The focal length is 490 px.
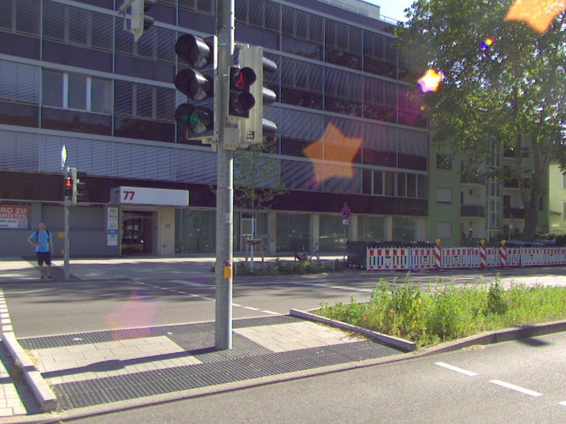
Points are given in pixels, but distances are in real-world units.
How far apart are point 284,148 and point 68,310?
25.0 metres

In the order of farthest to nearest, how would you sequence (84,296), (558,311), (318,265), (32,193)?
(32,193) → (318,265) → (84,296) → (558,311)

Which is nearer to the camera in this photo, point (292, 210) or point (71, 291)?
point (71, 291)

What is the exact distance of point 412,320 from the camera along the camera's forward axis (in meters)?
7.31

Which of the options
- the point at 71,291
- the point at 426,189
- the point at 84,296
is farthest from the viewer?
the point at 426,189

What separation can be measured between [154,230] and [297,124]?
11788 millimetres

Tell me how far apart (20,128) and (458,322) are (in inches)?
907

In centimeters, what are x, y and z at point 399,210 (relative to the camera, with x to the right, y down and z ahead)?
(901, -11, 3863)

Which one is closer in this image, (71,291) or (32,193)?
(71,291)

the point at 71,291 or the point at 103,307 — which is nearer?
the point at 103,307

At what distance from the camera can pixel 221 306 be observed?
555cm

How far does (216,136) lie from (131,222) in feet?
92.9

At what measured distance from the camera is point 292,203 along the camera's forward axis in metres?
32.7

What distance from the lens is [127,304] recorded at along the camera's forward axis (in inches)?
358

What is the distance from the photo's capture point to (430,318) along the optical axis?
22.6 ft

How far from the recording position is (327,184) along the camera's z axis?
112ft

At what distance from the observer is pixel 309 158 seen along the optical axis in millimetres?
33357

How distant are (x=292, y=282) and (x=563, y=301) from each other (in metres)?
7.12

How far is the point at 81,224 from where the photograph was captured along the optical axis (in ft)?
84.7

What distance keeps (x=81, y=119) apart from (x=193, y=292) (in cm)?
1748

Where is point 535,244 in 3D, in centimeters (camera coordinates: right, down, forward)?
(1437, 180, 2869)

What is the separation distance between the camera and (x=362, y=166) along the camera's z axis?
36477 mm

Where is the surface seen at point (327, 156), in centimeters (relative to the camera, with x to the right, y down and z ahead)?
(309, -376, 3459)
